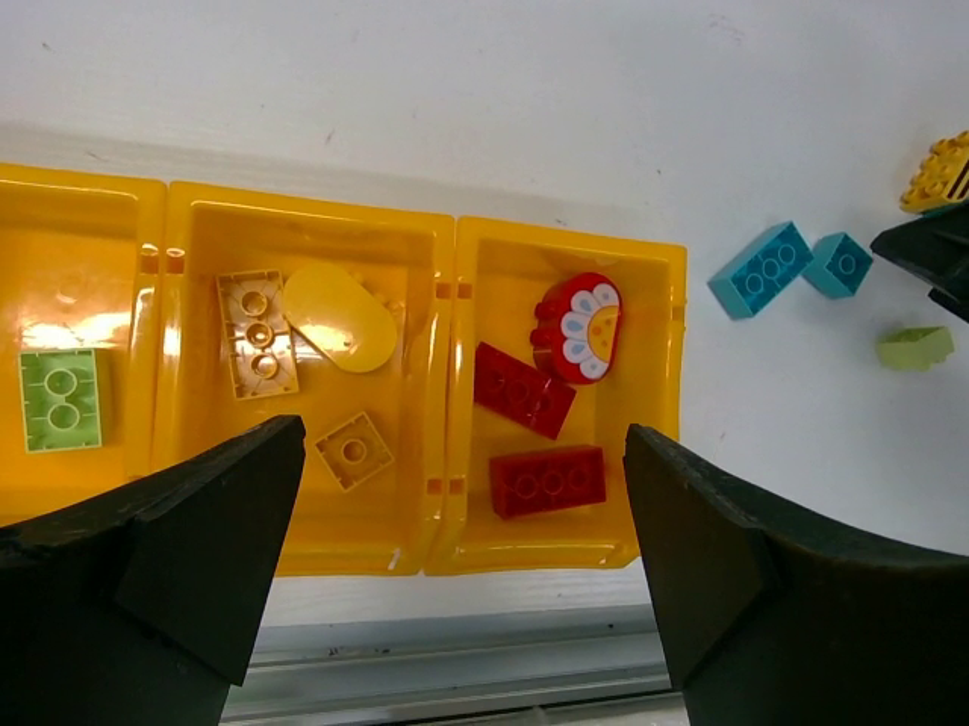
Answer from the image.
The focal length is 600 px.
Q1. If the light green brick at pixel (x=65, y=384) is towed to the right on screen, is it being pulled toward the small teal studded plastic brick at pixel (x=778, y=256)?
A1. yes

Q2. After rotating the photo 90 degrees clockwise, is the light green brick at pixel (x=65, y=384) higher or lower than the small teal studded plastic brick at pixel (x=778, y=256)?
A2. higher

